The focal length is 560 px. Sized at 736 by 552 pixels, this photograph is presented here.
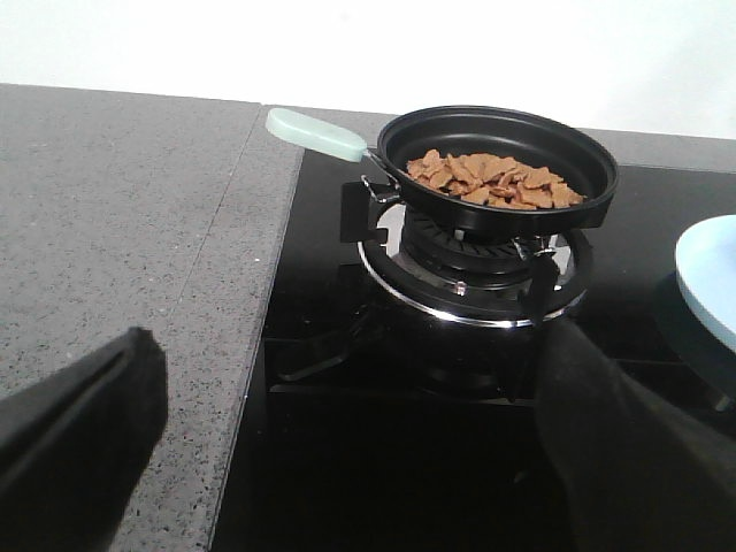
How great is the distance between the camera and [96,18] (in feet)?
1.984

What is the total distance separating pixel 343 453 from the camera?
0.292 meters

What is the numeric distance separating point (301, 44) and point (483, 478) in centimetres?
49.6

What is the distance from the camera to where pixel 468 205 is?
0.332 m

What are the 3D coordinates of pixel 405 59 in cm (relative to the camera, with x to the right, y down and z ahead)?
(4.0, -21.3, 62.9)

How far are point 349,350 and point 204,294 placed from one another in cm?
11.2

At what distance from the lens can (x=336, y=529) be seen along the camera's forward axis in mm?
260

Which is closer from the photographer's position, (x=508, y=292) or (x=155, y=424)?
(x=155, y=424)

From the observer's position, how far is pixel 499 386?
1.099 feet

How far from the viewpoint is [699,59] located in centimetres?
62.6

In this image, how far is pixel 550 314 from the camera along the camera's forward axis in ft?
1.255

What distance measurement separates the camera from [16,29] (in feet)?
2.005

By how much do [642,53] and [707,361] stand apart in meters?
0.394

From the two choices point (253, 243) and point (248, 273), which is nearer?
point (248, 273)

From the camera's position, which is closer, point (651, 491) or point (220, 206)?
point (651, 491)

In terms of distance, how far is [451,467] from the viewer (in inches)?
11.42

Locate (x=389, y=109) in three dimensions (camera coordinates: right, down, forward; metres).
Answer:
(0.024, -0.166, 0.666)

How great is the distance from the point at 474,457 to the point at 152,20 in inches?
21.62

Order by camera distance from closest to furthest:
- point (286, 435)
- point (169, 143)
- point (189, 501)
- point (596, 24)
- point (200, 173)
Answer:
point (189, 501)
point (286, 435)
point (200, 173)
point (169, 143)
point (596, 24)

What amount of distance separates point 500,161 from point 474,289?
90 mm

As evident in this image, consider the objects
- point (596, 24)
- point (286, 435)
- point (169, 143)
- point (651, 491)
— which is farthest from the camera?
point (596, 24)

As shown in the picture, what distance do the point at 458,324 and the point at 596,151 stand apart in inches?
6.64

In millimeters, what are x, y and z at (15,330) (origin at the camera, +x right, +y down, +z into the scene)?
(-217, 49, 350)
